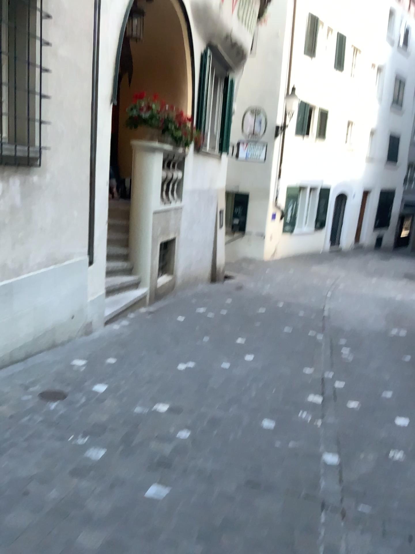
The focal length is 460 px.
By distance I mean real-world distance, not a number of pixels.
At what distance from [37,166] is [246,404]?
7.87ft

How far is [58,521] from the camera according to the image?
6.16 ft

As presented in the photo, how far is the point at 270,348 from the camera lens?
16.3ft

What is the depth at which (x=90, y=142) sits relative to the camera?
436 centimetres

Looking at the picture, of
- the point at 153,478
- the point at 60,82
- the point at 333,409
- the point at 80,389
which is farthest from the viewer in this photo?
the point at 60,82

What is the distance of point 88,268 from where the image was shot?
4.62 meters

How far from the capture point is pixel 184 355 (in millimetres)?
4379

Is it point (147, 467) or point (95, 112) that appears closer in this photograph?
point (147, 467)

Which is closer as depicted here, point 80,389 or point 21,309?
point 80,389

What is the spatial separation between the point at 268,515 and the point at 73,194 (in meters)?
3.11

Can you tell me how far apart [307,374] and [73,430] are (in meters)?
2.36

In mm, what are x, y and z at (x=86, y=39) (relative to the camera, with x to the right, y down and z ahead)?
(-1035, -1996, 3980)

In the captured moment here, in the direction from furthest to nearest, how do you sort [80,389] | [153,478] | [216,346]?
[216,346], [80,389], [153,478]

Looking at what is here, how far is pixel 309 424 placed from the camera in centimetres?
317

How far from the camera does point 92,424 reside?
8.96 feet

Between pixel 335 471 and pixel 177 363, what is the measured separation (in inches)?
72.6

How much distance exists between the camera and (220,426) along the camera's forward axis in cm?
295

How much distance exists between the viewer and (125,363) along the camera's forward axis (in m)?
3.91

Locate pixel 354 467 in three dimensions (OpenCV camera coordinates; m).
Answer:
(0.84, 1.12, 2.63)

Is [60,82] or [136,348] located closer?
[60,82]

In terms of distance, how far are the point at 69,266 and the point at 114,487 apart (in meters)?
2.48

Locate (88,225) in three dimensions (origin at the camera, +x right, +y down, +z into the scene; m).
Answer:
(-1.15, -0.45, 4.52)

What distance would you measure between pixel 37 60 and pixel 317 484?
11.3 feet
